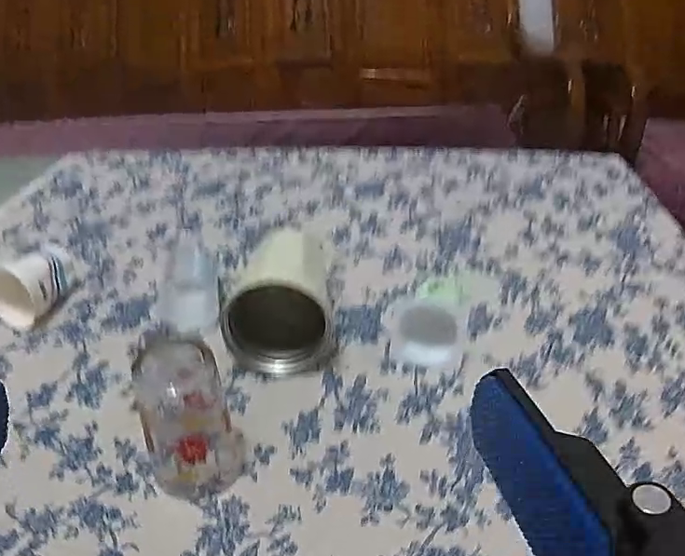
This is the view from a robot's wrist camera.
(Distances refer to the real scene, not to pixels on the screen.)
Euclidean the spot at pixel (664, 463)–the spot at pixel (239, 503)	12.6 in
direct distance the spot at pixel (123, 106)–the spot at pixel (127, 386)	52.9 in
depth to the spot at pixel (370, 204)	30.0 in
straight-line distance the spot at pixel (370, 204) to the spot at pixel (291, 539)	19.6 in
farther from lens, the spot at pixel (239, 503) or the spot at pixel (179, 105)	The spot at pixel (179, 105)
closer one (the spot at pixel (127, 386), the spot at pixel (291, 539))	The spot at pixel (291, 539)
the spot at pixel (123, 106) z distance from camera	61.9 in
